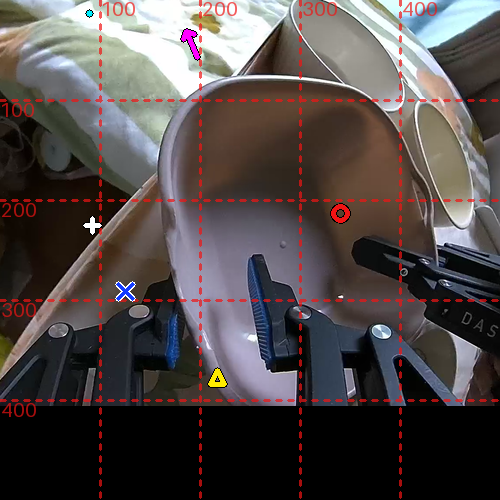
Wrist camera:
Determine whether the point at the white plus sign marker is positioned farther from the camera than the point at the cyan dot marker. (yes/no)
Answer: yes
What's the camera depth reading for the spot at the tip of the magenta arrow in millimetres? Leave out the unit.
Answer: 447
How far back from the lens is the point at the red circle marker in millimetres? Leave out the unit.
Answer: 179
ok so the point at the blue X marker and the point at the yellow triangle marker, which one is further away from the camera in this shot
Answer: point at the blue X marker
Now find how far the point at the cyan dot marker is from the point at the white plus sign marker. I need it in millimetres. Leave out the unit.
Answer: 656
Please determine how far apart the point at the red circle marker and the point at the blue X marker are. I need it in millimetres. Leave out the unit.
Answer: 143
